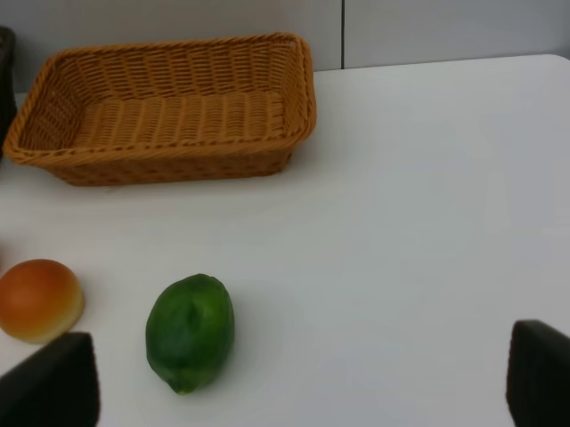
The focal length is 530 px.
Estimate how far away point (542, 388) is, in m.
0.103
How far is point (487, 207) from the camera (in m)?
0.500
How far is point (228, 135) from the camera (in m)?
0.610
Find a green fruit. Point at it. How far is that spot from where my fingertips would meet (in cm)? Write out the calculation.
Where the fingertips would meet: pixel (304, 354), depth ≈ 12.0 cm
Green fruit: pixel (189, 330), depth ≈ 37.3 cm
Forward = object depth - fingertip depth = 37.3 - 12.0 = 25.3 cm
Right of the fingertips ≈ -7.0 cm
Down from the fingertips ≈ 4.8 cm
Distance = √(forward² + right² + down²) = √(25.3² + (-7.0)² + 4.8²) = 26.7 cm
